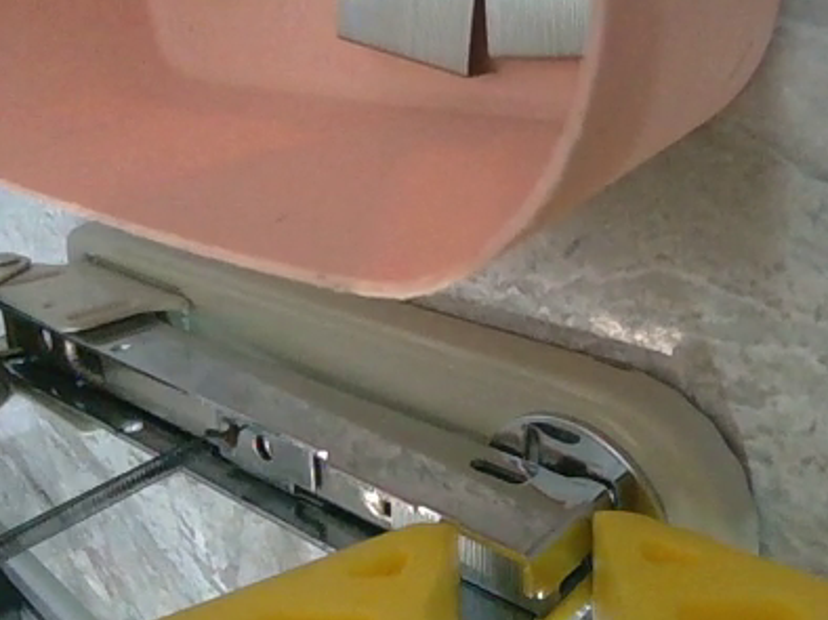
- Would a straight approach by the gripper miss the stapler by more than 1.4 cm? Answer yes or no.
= yes
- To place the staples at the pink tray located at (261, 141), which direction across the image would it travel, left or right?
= left
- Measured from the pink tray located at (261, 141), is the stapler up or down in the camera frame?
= down
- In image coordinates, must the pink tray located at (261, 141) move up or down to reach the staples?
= up
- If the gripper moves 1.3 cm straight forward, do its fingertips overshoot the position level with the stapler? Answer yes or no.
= no
